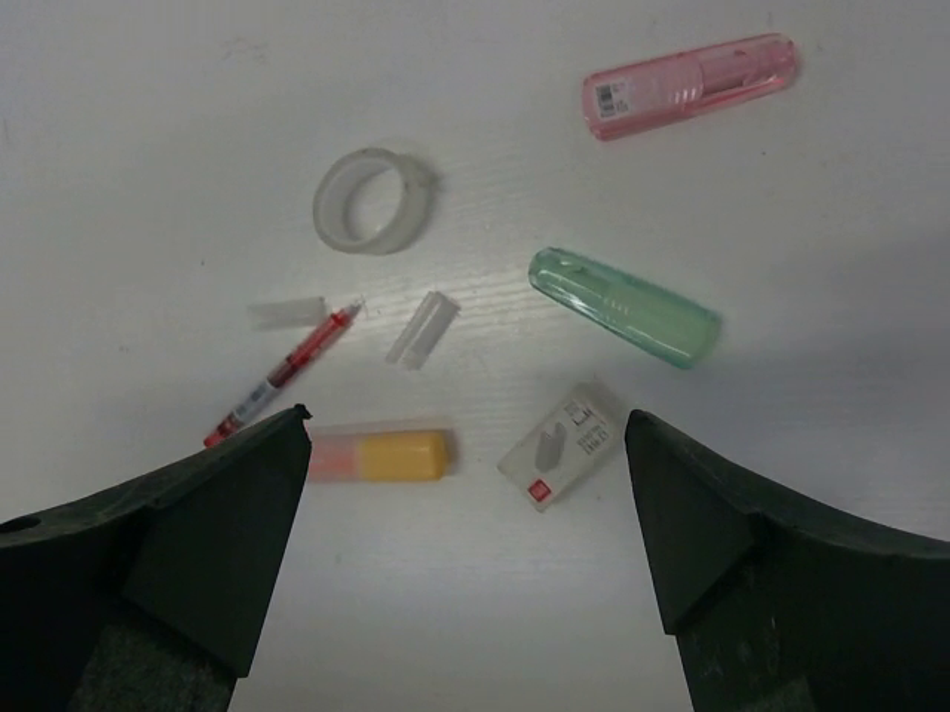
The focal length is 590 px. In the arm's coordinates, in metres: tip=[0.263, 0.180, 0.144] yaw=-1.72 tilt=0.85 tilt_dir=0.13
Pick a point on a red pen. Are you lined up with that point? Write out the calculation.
Red pen: at (328, 333)
Where the gripper would land if it went straight down: (561, 375)
Offset right in the image ≈ -0.119 m
Offset up in the image ≈ 0.019 m
Image right, in the arm's axes = (cos(yaw), sin(yaw)) = (cos(-1.72), sin(-1.72)) = (-0.149, -0.989)
Image up, in the arm's axes = (-sin(yaw), cos(yaw)) = (0.989, -0.149)
Move = offset right * image right + offset up * image up = -0.119 * (-0.149, -0.989) + 0.019 * (0.989, -0.149) = (0.037, 0.115) m
New position = tip + move = (0.263, 0.180) + (0.037, 0.115) = (0.300, 0.295) m
Length of the move = sqrt(0.037^2 + 0.115^2) = 0.121 m
Lined up (within 0.02 m)? 0.121 >= 0.02, so no
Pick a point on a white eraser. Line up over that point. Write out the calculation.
White eraser: at (582, 430)
Where the gripper would land if it went straight down: (561, 375)
Offset right in the image ≈ 0.012 m
Offset up in the image ≈ -0.024 m
Image right, in the arm's axes = (cos(yaw), sin(yaw)) = (cos(-1.72), sin(-1.72)) = (-0.149, -0.989)
Image up, in the arm's axes = (-sin(yaw), cos(yaw)) = (0.989, -0.149)
Move = offset right * image right + offset up * image up = 0.012 * (-0.149, -0.989) + (-0.024) * (0.989, -0.149) = (-0.026, -0.008) m
New position = tip + move = (0.263, 0.180) + (-0.026, -0.008) = (0.237, 0.172) m
Length of the move = sqrt((-0.026)^2 + (-0.008)^2) = 0.027 m
Already lined up (within 0.02 m)? 0.027 >= 0.02, so no
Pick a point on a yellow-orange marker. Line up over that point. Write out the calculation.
Yellow-orange marker: at (413, 456)
Where the gripper would land if it went straight down: (561, 375)
Offset right in the image ≈ -0.068 m
Offset up in the image ≈ -0.040 m
Image right, in the arm's axes = (cos(yaw), sin(yaw)) = (cos(-1.72), sin(-1.72)) = (-0.149, -0.989)
Image up, in the arm's axes = (-sin(yaw), cos(yaw)) = (0.989, -0.149)
Move = offset right * image right + offset up * image up = -0.068 * (-0.149, -0.989) + (-0.040) * (0.989, -0.149) = (-0.029, 0.073) m
New position = tip + move = (0.263, 0.180) + (-0.029, 0.073) = (0.234, 0.253) m
Length of the move = sqrt((-0.029)^2 + 0.073^2) = 0.079 m
Already lined up (within 0.02 m)? 0.079 >= 0.02, so no
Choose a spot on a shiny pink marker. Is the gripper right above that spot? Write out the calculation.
Shiny pink marker: at (674, 88)
Where the gripper would land if it went straight down: (561, 375)
Offset right in the image ≈ 0.048 m
Offset up in the image ≈ 0.120 m
Image right, in the arm's axes = (cos(yaw), sin(yaw)) = (cos(-1.72), sin(-1.72)) = (-0.149, -0.989)
Image up, in the arm's axes = (-sin(yaw), cos(yaw)) = (0.989, -0.149)
Move = offset right * image right + offset up * image up = 0.048 * (-0.149, -0.989) + 0.120 * (0.989, -0.149) = (0.112, -0.065) m
New position = tip + move = (0.263, 0.180) + (0.112, -0.065) = (0.375, 0.115) m
Length of the move = sqrt(0.112^2 + (-0.065)^2) = 0.129 m
Lined up (within 0.02 m)? 0.129 >= 0.02, so no
